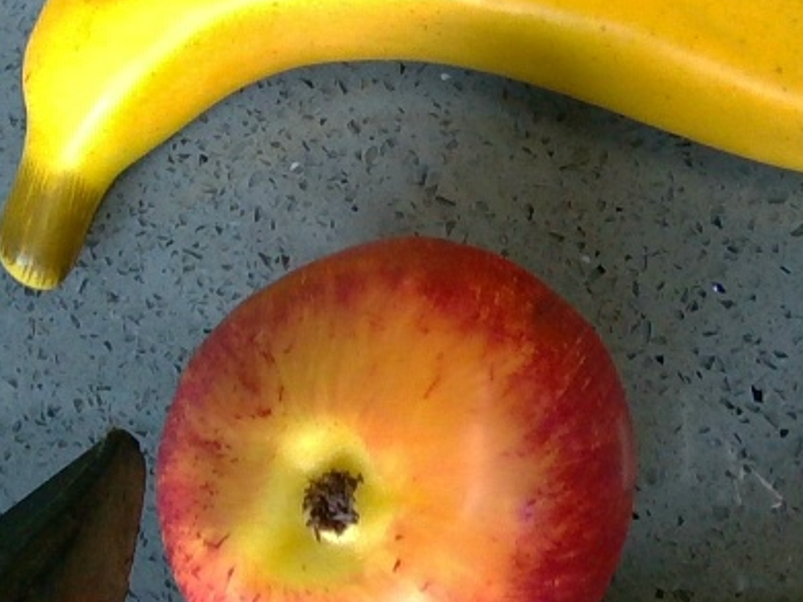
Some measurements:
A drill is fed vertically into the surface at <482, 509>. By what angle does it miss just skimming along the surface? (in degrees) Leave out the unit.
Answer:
69
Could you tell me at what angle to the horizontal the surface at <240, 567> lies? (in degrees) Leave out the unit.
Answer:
10
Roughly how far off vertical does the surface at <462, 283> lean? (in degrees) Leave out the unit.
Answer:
39
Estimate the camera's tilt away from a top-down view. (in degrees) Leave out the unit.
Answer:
18
